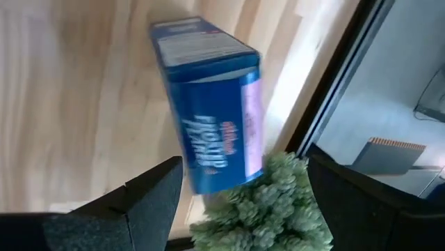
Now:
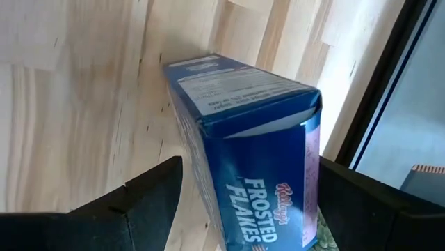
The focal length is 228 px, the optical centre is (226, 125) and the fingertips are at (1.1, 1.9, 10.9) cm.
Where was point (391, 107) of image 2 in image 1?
[347, 84]
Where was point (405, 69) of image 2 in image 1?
[360, 50]
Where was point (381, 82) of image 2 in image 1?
[338, 61]
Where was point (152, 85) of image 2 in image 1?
[141, 43]
